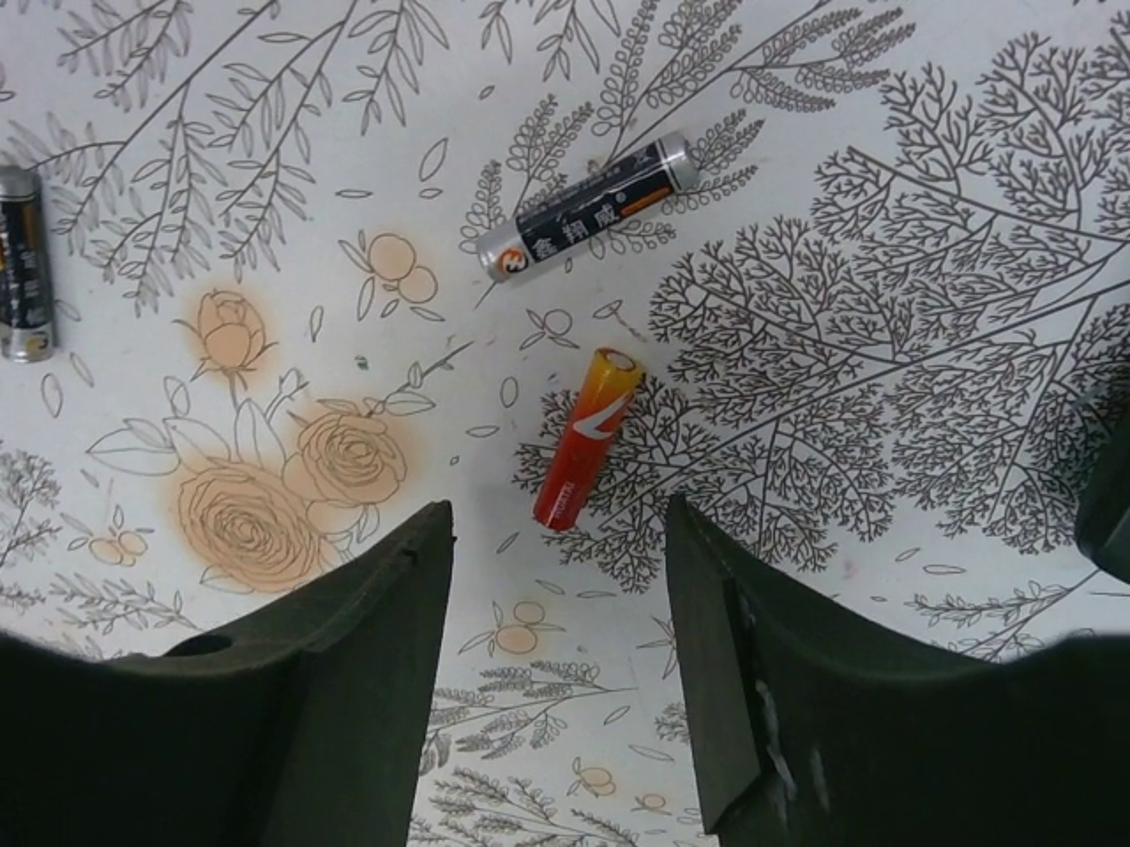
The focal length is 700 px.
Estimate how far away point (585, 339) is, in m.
0.146
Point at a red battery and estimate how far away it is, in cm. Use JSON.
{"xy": [613, 378], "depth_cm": 13.8}
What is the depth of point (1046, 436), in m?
0.142
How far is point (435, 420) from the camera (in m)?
0.160
